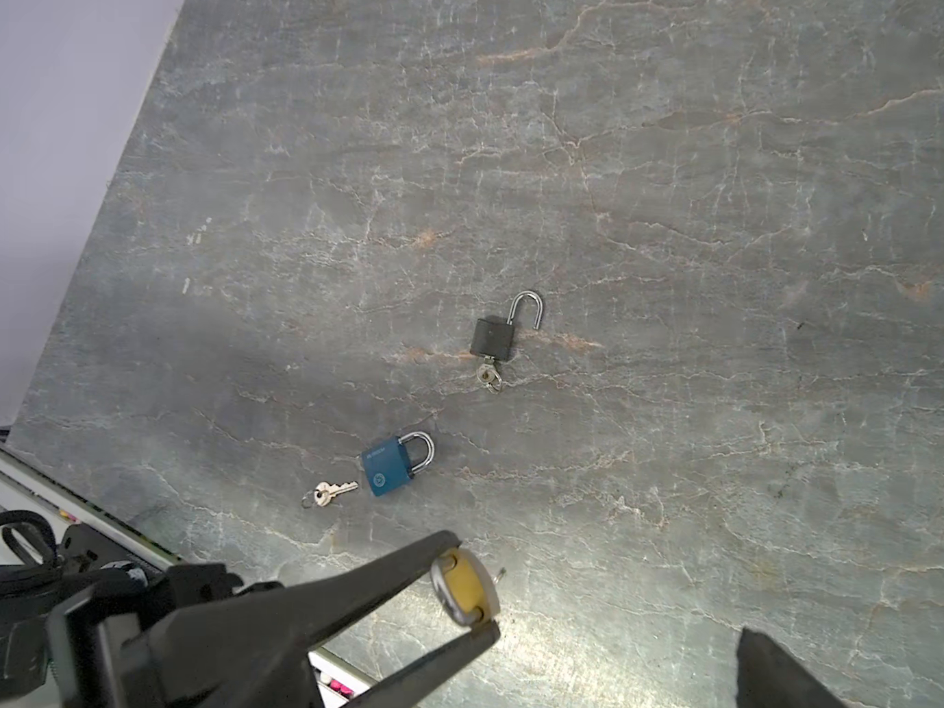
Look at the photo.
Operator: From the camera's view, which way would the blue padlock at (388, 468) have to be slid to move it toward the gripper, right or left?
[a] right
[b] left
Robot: [a]
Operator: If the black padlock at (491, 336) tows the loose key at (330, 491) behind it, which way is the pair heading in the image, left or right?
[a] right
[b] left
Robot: [a]
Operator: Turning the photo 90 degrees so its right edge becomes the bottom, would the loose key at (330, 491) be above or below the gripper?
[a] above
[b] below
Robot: [a]
